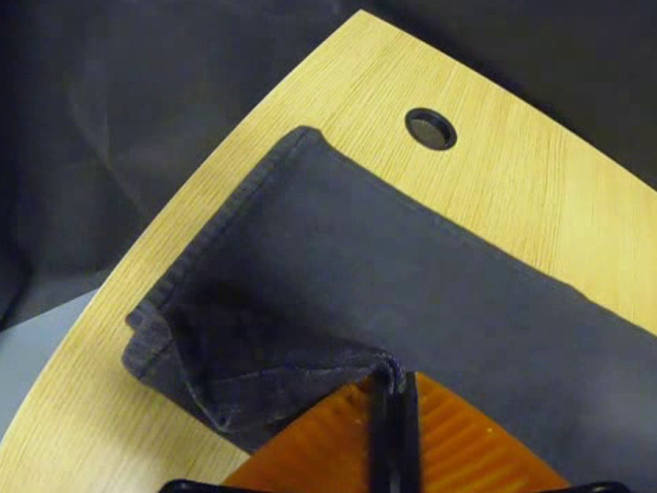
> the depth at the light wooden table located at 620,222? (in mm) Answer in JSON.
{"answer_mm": 467}
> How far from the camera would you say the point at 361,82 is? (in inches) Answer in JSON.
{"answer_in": 17.1}
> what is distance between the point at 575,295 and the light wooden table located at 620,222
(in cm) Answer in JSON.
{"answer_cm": 17.5}
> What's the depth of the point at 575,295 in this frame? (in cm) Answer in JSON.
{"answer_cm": 37.9}
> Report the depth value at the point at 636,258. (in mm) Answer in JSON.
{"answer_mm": 445}
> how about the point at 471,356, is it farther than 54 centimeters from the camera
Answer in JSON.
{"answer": false}
